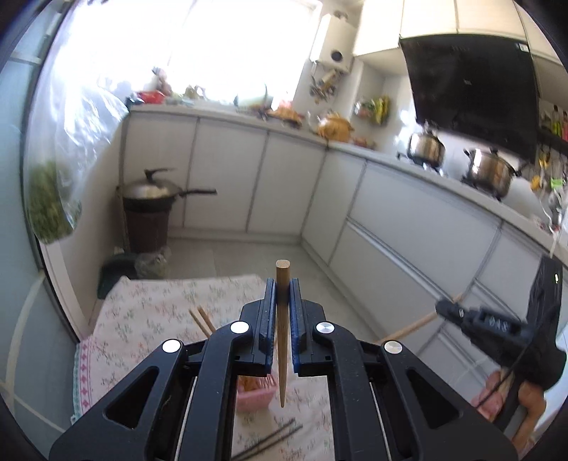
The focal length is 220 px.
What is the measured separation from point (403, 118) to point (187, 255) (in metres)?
1.785

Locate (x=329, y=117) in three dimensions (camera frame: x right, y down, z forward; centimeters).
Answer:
(29.2, -73.7, 125.0)

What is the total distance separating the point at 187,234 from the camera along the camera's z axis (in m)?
1.276

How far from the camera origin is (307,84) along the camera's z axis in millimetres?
1561

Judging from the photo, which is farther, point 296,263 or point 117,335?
point 296,263

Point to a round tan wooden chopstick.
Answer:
[283,337]

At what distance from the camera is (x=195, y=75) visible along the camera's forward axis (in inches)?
51.01

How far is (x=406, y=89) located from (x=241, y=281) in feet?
5.906

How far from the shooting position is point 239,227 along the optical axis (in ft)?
4.555

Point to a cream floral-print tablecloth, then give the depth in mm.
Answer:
(160, 309), 467 mm

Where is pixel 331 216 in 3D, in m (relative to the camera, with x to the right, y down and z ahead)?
(0.283, -0.093, 1.279)

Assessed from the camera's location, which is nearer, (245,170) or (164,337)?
(164,337)

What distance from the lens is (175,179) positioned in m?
1.085

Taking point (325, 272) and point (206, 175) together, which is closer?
point (206, 175)

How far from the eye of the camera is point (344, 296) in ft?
3.859

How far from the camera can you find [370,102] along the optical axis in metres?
1.410

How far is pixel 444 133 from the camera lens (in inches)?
40.75

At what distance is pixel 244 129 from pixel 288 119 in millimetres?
376

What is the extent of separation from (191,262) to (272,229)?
1.965 ft
